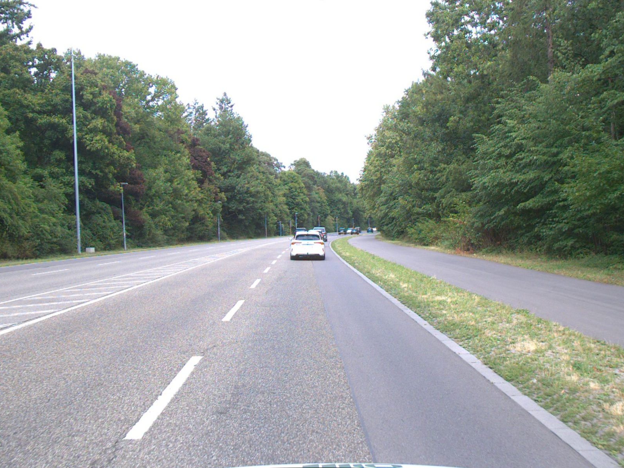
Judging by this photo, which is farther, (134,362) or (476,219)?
(476,219)

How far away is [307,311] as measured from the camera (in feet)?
38.4

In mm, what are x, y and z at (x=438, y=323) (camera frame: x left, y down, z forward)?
(-2075, 1397, 10344)

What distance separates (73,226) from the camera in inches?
1760

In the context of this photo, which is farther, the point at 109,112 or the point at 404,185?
the point at 404,185

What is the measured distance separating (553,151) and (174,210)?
50638 millimetres

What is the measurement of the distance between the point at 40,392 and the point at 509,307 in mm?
8487

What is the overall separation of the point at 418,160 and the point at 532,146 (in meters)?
24.9

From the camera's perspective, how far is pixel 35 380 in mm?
6523

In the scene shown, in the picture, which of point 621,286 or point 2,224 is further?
point 2,224

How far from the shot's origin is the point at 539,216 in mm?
27251

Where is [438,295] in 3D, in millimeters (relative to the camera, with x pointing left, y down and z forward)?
(-2791, 1295, 13864)

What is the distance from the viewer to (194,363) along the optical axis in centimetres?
722

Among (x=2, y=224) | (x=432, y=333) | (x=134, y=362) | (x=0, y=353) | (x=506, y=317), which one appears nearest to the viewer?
(x=134, y=362)

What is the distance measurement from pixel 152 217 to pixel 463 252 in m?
41.7

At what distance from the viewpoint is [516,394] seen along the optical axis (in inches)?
234

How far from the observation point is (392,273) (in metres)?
20.5

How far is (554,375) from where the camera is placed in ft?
21.4

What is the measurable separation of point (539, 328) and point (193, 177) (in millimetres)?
69862

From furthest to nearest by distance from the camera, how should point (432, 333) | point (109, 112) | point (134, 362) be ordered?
1. point (109, 112)
2. point (432, 333)
3. point (134, 362)

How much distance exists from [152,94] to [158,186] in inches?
418

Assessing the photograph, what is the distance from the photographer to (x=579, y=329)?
9.06m

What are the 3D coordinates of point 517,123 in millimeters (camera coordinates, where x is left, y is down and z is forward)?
(-8965, -4608, 27313)
